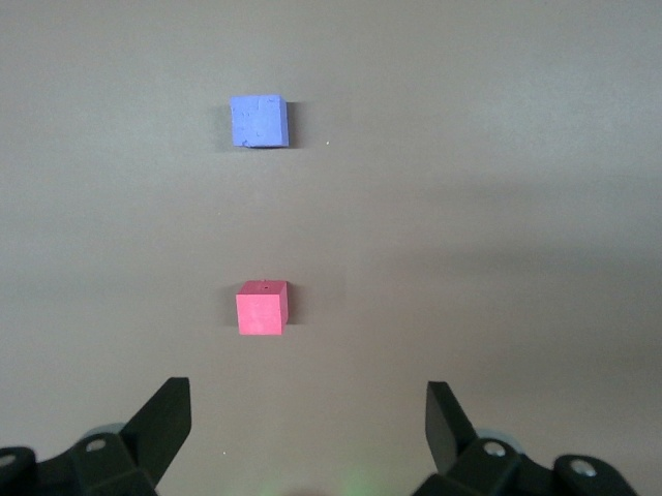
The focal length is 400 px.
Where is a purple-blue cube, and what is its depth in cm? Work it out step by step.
Pixel: (258, 123)
Edges: (231, 122), (286, 120)
Apparent size = √((286 - 231)² + (122 - 120)²) = 55 px
Actual size ≈ 6.6 cm
Depth = focal length × actual size / apparent size = 400 × 6.6 / 55 = 48.0 cm
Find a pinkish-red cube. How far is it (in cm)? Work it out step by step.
Pixel: (261, 309)
Edges: (263, 280), (263, 335)
Apparent size = 335 - 280 = 55 px
Actual size ≈ 7.9 cm
Depth = focal length × actual size / apparent size = 400 × 7.9 / 55 = 57.5 cm
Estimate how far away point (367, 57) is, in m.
0.52
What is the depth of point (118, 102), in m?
0.54
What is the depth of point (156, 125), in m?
0.54
